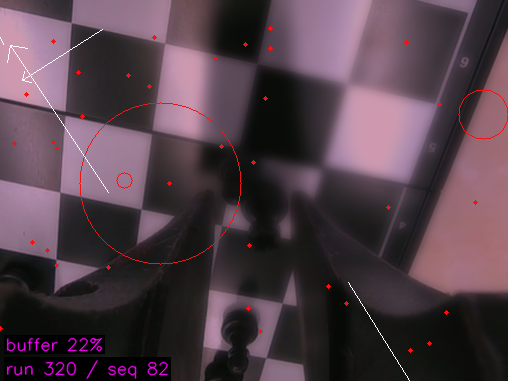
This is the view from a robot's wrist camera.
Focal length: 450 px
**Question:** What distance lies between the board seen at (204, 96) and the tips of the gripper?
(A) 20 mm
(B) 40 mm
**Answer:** B

